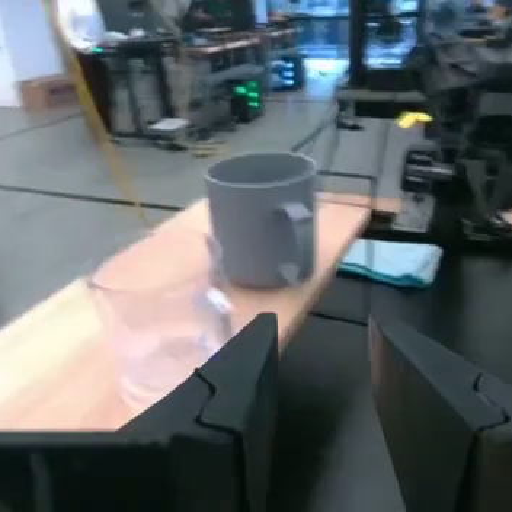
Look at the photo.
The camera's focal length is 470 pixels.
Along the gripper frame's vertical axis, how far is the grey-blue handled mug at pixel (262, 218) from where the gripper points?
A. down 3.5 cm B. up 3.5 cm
A. down 3.5 cm
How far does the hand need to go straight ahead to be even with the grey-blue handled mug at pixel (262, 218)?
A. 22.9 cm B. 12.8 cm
A. 22.9 cm
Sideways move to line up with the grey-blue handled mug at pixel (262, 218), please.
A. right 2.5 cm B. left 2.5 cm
B. left 2.5 cm
